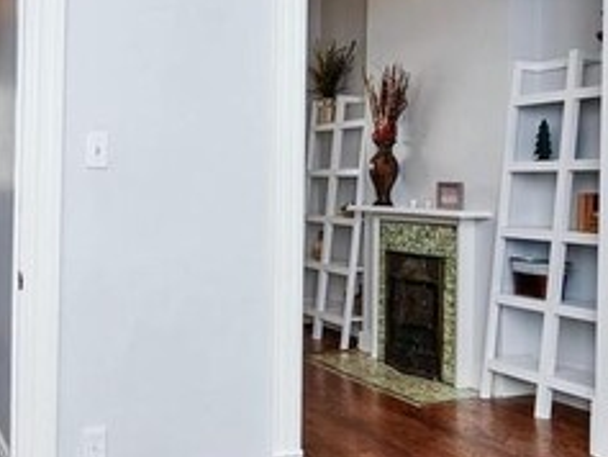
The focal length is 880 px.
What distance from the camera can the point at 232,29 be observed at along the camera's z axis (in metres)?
2.93

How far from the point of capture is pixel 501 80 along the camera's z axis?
5.21 m

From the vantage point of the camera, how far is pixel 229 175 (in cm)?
295

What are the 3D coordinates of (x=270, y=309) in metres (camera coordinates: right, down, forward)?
(-0.12, 0.28, 3.04)

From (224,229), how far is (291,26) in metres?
0.74

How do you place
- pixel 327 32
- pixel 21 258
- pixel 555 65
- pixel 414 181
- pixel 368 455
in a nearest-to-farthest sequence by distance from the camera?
pixel 21 258, pixel 368 455, pixel 555 65, pixel 414 181, pixel 327 32

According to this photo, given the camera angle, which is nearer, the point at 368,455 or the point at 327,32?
the point at 368,455

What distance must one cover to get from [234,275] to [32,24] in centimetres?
105

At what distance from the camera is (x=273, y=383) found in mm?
3055

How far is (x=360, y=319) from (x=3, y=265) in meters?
3.52

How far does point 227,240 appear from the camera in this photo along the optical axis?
2.96 m

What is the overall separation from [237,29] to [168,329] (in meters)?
1.03

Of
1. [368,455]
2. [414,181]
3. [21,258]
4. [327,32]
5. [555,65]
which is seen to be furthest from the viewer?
[327,32]

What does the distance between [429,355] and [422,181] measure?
123 centimetres

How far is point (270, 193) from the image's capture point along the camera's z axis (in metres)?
3.02

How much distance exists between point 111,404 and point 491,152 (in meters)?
3.24

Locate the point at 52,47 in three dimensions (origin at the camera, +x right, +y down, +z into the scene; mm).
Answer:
(-771, -554, 2623)

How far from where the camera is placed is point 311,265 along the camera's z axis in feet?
23.1

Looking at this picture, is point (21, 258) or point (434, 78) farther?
point (434, 78)

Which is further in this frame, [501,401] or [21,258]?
[501,401]

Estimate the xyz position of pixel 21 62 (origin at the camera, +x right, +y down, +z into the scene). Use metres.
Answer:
(-0.87, -0.51, 2.64)

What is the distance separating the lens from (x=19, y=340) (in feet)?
8.82

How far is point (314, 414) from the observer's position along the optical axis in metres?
4.63
